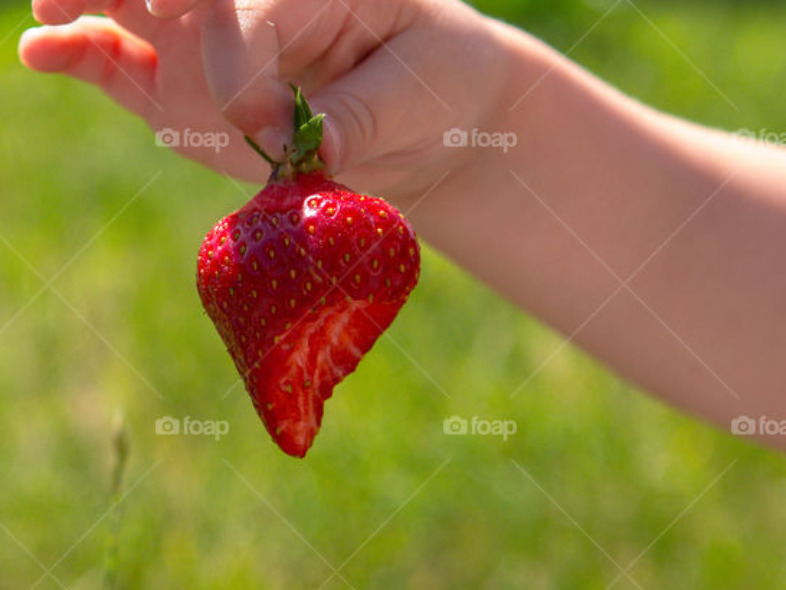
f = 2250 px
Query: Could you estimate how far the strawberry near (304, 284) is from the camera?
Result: 406 millimetres
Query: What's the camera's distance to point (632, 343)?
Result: 555 millimetres
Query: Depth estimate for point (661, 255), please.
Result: 545 millimetres
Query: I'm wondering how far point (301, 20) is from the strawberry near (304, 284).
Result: 80 millimetres
